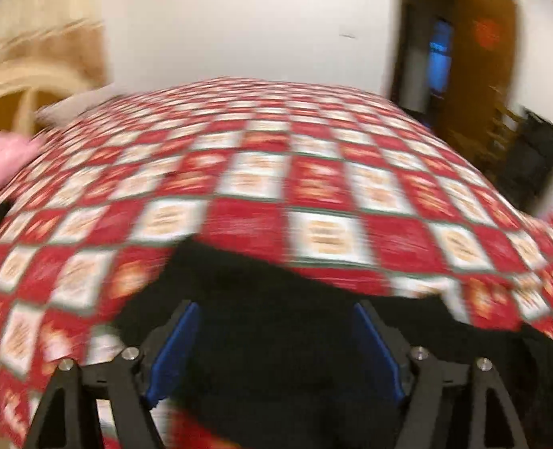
How far away does the point at 202,125 sit from the point where this was shot? 538 mm
What's the camera depth reading for the point at 111,61? 1336 mm
Give me the depth of the point at 285,33. 1593 mm
Find the distance between the point at 396,197 and the camera. 338 mm
Based on this photo, what's the distance between the point at 333,384 and the point at 285,33? 2242 mm
